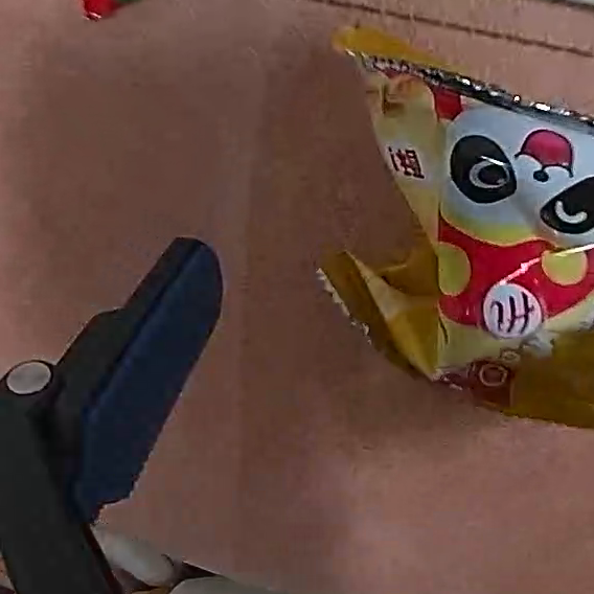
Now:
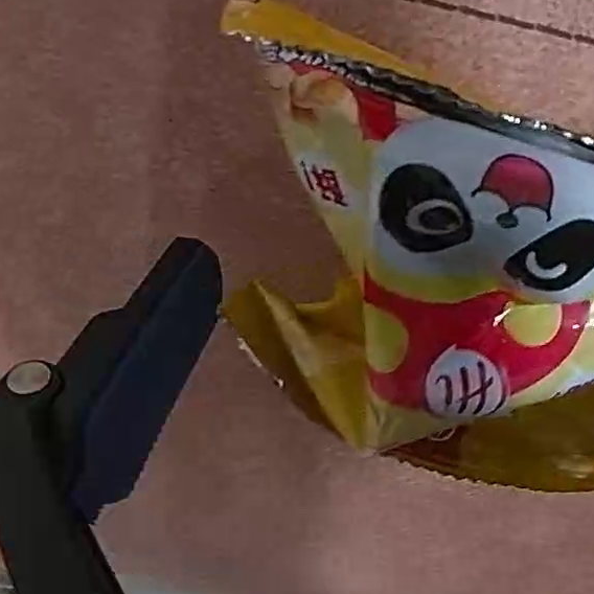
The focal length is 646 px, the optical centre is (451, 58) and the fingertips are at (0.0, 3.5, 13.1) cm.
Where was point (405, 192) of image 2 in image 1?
[468, 156]
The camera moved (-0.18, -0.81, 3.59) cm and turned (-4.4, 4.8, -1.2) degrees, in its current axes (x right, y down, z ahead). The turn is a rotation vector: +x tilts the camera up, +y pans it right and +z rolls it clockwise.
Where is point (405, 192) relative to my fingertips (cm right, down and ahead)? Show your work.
In image 1: (468, 156)
Lens distortion: small
Corrected for the turn = (468, 156) rotated by (4.4, -4.8, 1.2) degrees = (412, 106)
Parallax in y = 106 − 192 = -86 px
Pixels from centre = 106 − 58 = 48 px
Depth = (focal length × move down − pixels from centre × move ahead) / parallax = (646 × (-0.81) − 48 × 3.59) / (-86) = (-523.26 − 172.32) / (-86) = -695.58 / (-86) = 8.1 cm
Right of the camera = (x − centre x) × depth / focal length = (405 − 451) × 8.1 / 646 = -0.6 cm
Down from the camera = (y − centre y) × depth / focal length = (192 − 58) × 8.1 / 646 = 1.7 cm
From the fingertips = (right, down, depth) − fingertips = (-0.6, 1.7, 8.1) − (0.0, 3.5, 13.1) = (-0.6, -1.8, -5.0) cm
Would the fingertips close on that exact spot? no
